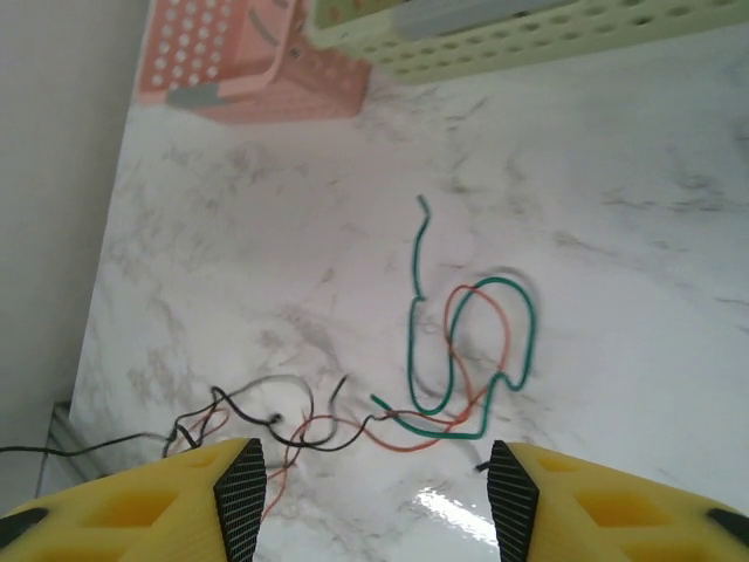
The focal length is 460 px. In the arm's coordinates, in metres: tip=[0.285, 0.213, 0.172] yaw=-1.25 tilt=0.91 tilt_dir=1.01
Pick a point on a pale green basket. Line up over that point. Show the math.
Pale green basket: at (352, 26)
Where the gripper would land: (597, 414)
Error right in the image: about -0.075 m
Error up in the image: about 0.190 m
Image right, in the arm's axes = (cos(yaw), sin(yaw)) = (cos(-1.25), sin(-1.25)) = (0.315, -0.949)
Image up, in the arm's axes = (-sin(yaw), cos(yaw)) = (0.949, 0.315)
Move = error right * image right + error up * image up = -0.075 * (0.315, -0.949) + 0.190 * (0.949, 0.315) = (0.157, 0.131) m
Target = tip + move = (0.285, 0.213) + (0.157, 0.131) = (0.442, 0.344) m
Distance to move = sqrt(0.157^2 + 0.131^2) = 0.204 m
Lined up before moving (within 0.02 m)? 0.204 >= 0.02, so no
